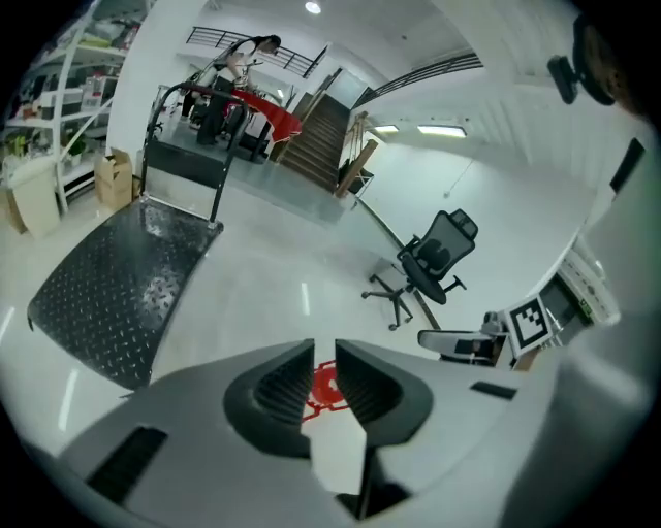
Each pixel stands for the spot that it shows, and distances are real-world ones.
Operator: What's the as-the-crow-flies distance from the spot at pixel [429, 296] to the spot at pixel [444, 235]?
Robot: 0.68 m or so.
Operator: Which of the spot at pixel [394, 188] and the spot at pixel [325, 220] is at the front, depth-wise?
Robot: The spot at pixel [325, 220].
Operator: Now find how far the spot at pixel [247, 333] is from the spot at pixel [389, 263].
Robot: Around 1.54 m, point to point.
